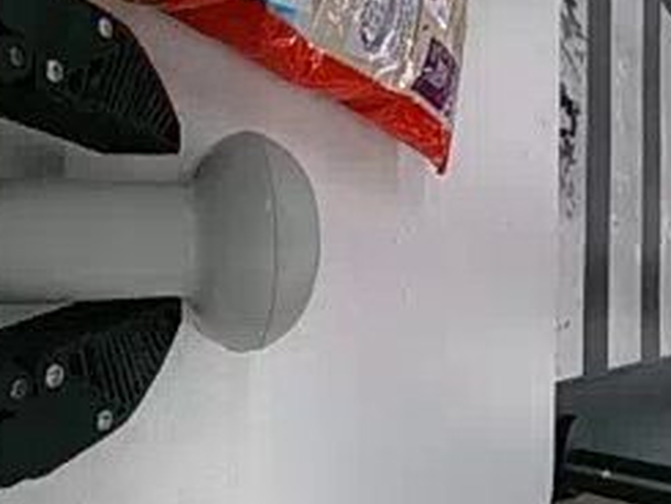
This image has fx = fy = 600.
<question>How much distance separates the camera from point (4, 494)? Report lengths in m. Roughly is fine. Leave out the unit.</question>
<answer>0.2</answer>
<question>Tell me how far it is between point (639, 110) and point (543, 152). Report lengths in m. Roughly is fine. Leave out the unit.</question>
<answer>3.2</answer>
<question>How far does point (595, 486) lie from the point of view of this shot? Report lengths in m. Roughly is fine. Leave out the unit.</question>
<answer>1.9</answer>
<question>Between point (639, 110) and point (360, 417), which is at greater depth?</question>
<answer>point (639, 110)</answer>
<question>Camera distance of point (664, 45)? Report lengths in m. Roughly is fine. Leave out the unit.</question>
<answer>3.6</answer>
